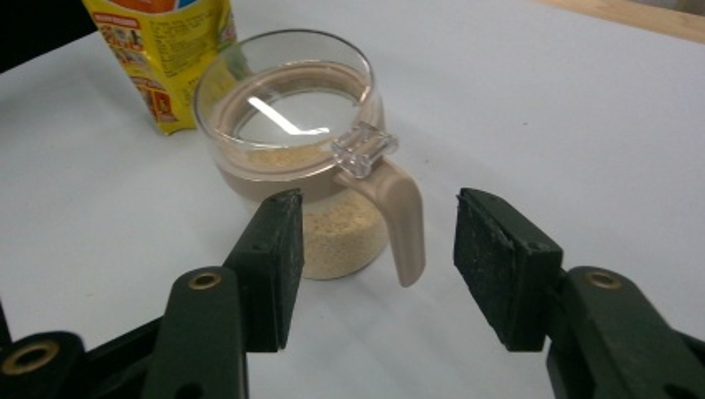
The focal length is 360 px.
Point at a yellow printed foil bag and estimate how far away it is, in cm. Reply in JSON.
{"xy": [165, 35], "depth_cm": 23.7}
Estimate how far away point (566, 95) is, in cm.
27.4
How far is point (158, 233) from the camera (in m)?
0.248
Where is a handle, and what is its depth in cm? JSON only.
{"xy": [371, 175], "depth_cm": 12.9}
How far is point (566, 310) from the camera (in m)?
0.064
